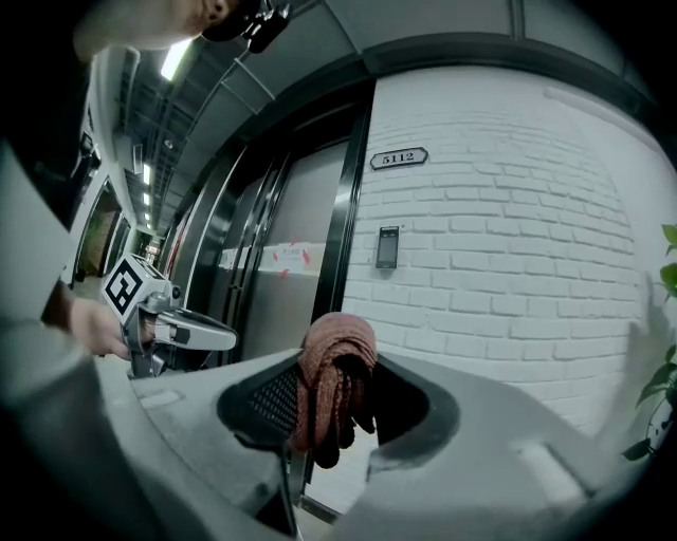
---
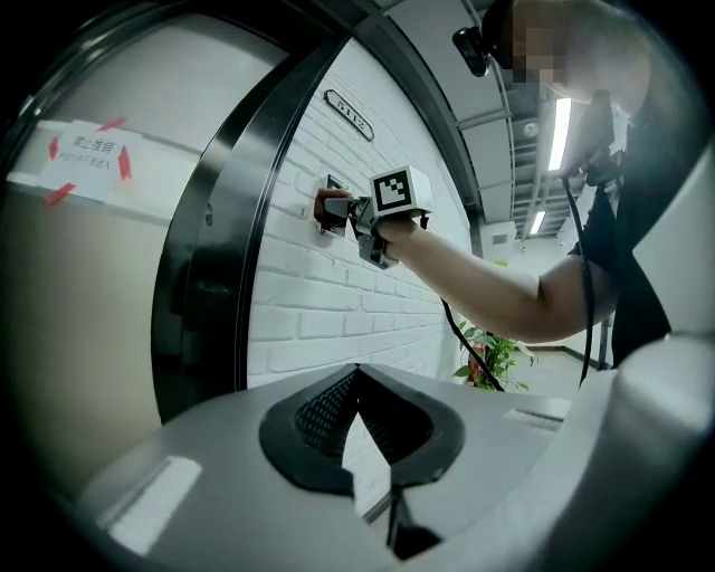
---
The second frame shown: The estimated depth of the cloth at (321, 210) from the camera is three hundred twenty-two millimetres.
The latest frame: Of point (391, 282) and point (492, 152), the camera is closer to point (391, 282).
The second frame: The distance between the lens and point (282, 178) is three hundred eight millimetres.
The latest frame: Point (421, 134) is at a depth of one thousand two hundred eighty-five millimetres.
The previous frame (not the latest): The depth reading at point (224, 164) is one thousand eight hundred twelve millimetres.
